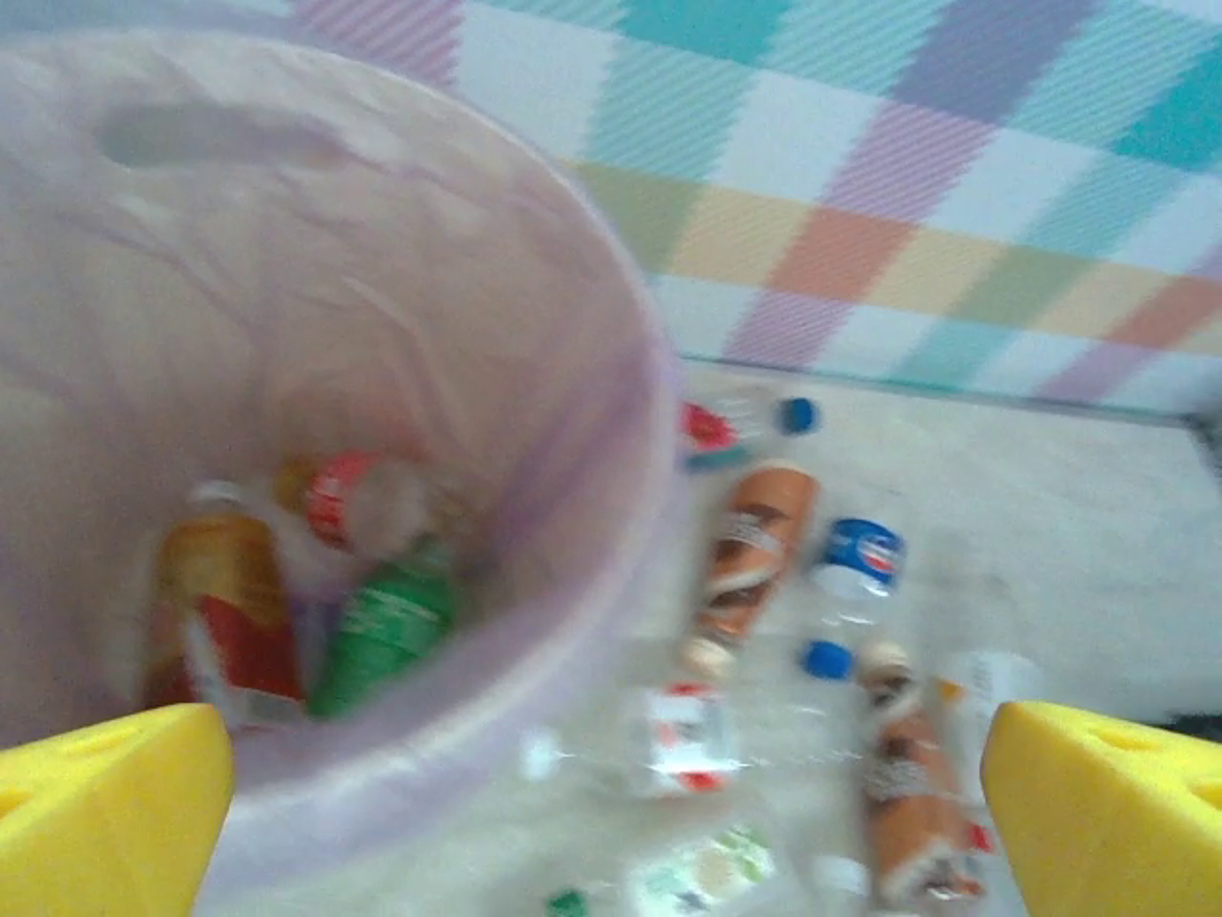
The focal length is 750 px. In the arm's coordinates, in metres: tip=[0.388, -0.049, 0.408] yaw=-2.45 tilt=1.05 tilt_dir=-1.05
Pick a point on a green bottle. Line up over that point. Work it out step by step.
Green bottle: pixel (388, 627)
Where the gripper would land: (405, 897)
Offset right in the picture ≈ -0.030 m
Offset up in the picture ≈ 0.127 m
Picture right, in the arm's axes = (cos(yaw), sin(yaw)) = (cos(-2.45), sin(-2.45)) = (-0.770, -0.638)
Picture up, in the arm's axes = (-sin(yaw), cos(yaw)) = (0.638, -0.770)
Move = offset right * picture right + offset up * picture up = -0.030 * (-0.770, -0.638) + 0.127 * (0.638, -0.770) = (0.104, -0.079) m
Target = tip + move = (0.388, -0.049) + (0.104, -0.079) = (0.492, -0.128) m
Length of the move = sqrt(0.104^2 + (-0.079)^2) = 0.131 m
Lined up before moving (within 0.02 m)? 0.131 >= 0.02, so no
